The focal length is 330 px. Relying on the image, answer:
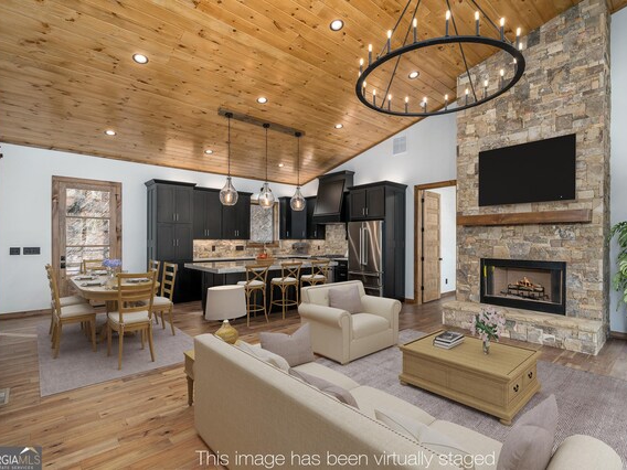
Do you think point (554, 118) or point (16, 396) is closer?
point (16, 396)

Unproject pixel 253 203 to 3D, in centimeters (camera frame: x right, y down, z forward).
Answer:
(-158, -84, 871)

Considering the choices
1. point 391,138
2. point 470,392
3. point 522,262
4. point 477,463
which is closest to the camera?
point 477,463

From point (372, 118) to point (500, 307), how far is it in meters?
4.09

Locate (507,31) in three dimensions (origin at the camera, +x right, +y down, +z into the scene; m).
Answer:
(2.70, -2.83, 4.45)

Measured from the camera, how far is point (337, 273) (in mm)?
7750

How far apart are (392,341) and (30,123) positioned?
6.29m

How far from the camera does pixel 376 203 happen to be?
22.6 ft

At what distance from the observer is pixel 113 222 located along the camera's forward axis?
672 cm

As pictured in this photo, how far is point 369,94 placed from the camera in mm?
5481

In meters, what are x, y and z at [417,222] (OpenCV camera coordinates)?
(2.20, -0.27, 6.77)

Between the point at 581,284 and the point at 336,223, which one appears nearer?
the point at 581,284

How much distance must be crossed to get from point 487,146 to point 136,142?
6099 mm

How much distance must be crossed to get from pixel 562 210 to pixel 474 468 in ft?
14.7

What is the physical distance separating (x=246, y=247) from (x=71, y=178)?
3.93m

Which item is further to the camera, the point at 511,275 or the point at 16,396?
the point at 511,275

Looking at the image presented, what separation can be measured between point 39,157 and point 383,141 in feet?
21.9

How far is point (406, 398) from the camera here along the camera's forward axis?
9.18 ft

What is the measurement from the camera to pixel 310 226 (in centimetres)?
899

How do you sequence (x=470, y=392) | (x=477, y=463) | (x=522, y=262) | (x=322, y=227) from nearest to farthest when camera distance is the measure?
1. (x=477, y=463)
2. (x=470, y=392)
3. (x=522, y=262)
4. (x=322, y=227)

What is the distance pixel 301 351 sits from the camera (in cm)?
248

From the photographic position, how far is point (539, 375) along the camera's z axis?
324 centimetres

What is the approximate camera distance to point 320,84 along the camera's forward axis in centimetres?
504
